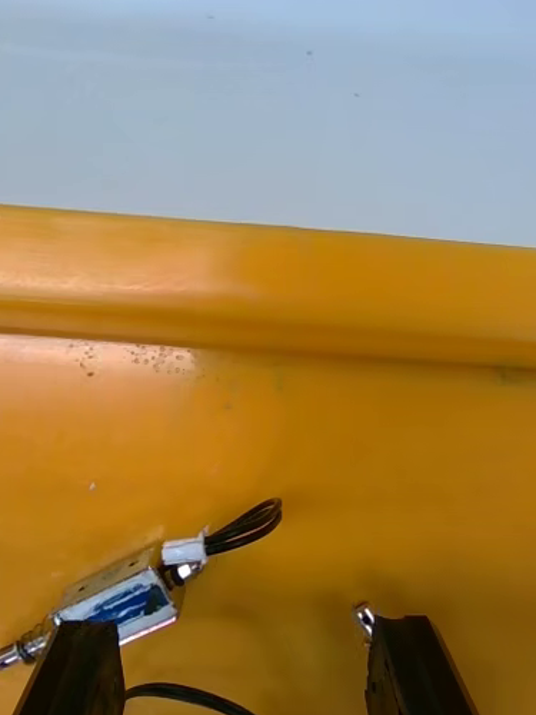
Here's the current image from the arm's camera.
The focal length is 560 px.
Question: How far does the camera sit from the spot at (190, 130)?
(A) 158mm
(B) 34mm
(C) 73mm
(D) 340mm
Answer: A

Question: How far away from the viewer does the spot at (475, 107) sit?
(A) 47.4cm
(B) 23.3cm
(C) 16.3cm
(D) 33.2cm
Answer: C

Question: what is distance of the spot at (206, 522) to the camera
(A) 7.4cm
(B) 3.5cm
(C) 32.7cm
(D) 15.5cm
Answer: D

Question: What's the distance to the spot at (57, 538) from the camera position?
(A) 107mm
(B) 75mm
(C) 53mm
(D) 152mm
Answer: D

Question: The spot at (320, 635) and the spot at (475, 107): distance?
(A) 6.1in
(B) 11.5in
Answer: A

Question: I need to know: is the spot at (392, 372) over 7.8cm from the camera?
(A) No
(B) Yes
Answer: B

